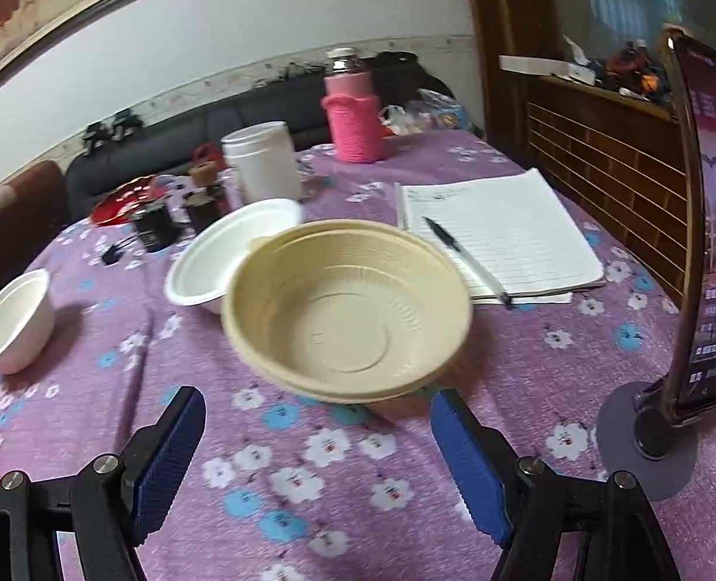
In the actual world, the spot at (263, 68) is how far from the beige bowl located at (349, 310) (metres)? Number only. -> 1.590
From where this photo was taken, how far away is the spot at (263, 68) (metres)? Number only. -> 1.386
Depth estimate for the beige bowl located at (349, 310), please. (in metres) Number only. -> 0.264
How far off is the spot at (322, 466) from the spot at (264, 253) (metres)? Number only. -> 0.141
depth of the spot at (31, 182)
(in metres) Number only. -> 1.139
